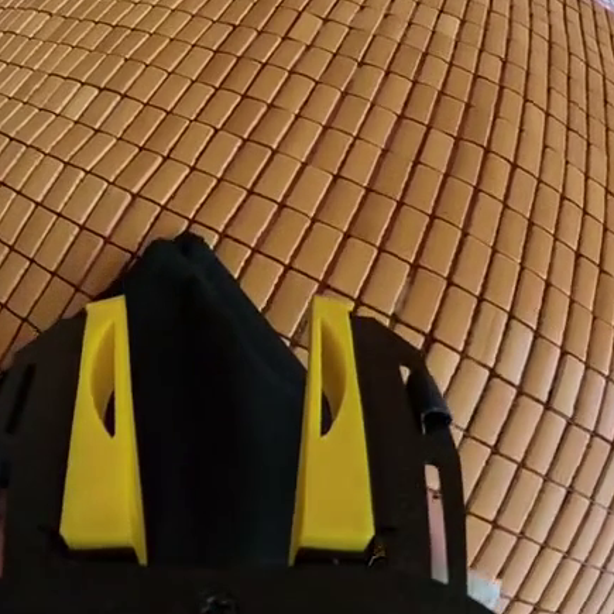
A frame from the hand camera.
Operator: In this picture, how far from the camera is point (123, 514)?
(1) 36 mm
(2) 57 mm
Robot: 2
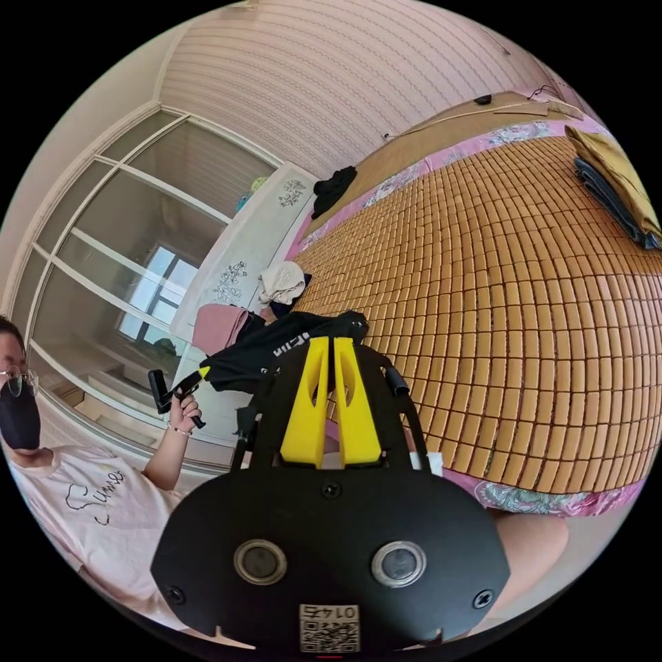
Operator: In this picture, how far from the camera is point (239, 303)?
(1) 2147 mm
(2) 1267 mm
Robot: 2
